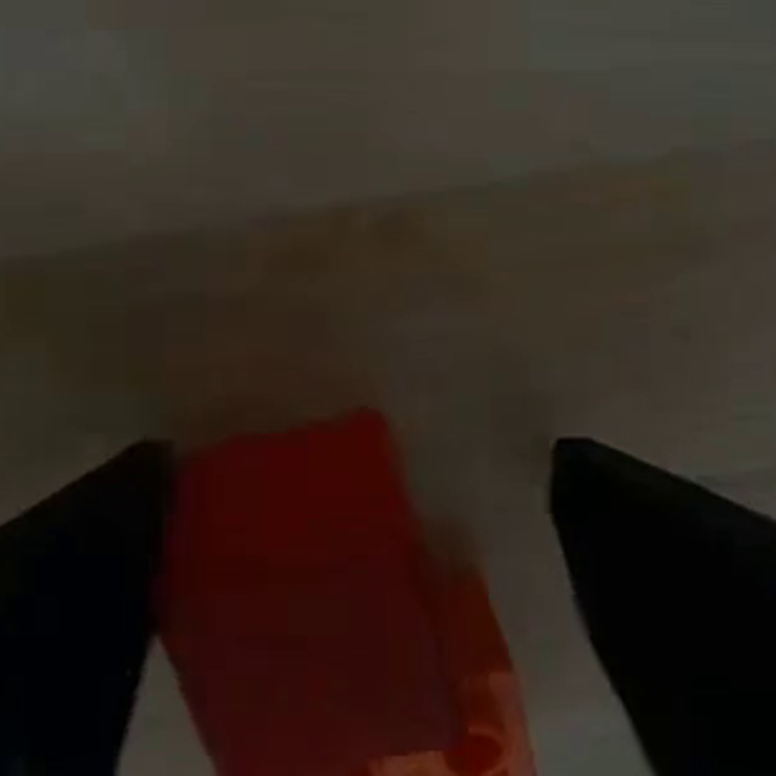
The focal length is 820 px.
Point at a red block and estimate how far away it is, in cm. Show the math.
Pixel: (313, 588)
Opposite edges: (163, 632), (424, 576)
Apparent span = √((424 - 163)² + (632 - 576)²) = 267 px
True span ≈ 3.0 cm
Distance = focal length · true span / apparent span = 820 · 3.0 / 267 = 9.2 cm
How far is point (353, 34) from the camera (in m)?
0.095
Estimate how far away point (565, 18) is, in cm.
9.5
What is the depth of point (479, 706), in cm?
10.3
